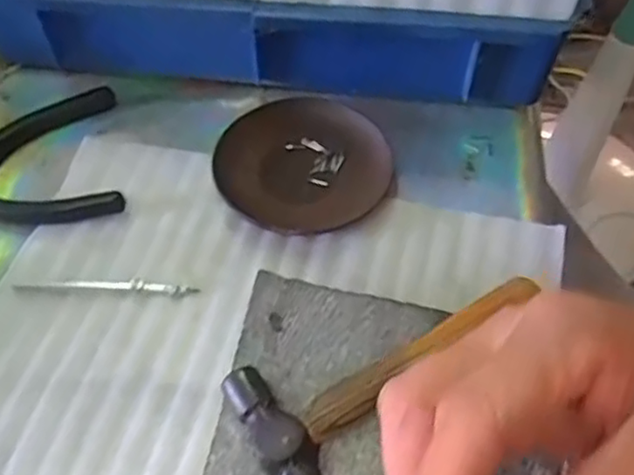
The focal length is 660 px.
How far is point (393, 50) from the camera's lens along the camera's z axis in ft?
1.443

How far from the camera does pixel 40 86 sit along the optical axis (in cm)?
50.1

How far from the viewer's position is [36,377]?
1.195 ft

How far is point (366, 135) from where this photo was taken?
0.460m

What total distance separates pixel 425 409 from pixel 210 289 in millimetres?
234

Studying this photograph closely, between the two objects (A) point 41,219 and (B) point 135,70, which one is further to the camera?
(B) point 135,70

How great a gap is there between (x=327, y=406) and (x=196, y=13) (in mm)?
276

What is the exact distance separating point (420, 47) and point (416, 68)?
0.82 inches

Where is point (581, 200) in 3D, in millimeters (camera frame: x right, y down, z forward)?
(427, -60, 1071)

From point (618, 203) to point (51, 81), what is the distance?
0.891 metres

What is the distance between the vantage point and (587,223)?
1091mm

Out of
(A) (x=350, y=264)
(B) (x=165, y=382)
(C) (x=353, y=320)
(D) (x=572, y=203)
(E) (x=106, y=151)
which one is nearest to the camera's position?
(C) (x=353, y=320)

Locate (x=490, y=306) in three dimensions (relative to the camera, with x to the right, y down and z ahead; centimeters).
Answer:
(8.3, 3.3, 31.8)

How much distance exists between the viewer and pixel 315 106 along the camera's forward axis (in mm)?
469

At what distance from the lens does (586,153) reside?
101.3 cm

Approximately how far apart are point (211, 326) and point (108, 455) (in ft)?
0.287

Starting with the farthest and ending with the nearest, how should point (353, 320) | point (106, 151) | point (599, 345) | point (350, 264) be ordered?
point (106, 151) > point (350, 264) > point (353, 320) > point (599, 345)

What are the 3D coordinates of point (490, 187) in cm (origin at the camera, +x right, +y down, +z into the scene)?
(11.8, -3.4, 44.9)

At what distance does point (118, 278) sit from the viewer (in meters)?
0.405

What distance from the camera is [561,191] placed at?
3.504 ft

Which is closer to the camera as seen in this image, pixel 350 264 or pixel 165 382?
pixel 165 382
